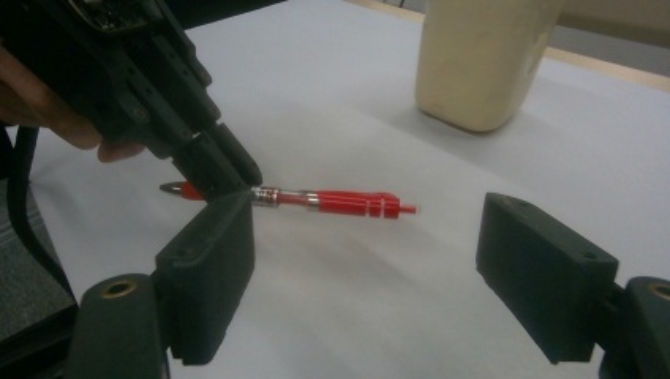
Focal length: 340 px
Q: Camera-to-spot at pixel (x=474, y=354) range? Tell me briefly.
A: Close to 16.7 centimetres.
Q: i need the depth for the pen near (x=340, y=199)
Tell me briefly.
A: Close to 18.8 centimetres.
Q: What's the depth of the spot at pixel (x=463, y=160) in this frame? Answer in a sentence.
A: The camera is 27.5 centimetres from the spot at pixel (x=463, y=160).
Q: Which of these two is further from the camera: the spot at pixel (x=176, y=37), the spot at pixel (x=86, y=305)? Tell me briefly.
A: Looks like the spot at pixel (x=176, y=37).
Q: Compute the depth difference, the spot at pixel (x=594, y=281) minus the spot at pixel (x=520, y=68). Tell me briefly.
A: Close to -18.7 centimetres.
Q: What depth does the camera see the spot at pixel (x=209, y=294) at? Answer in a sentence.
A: The spot at pixel (x=209, y=294) sits about 6.9 centimetres away.
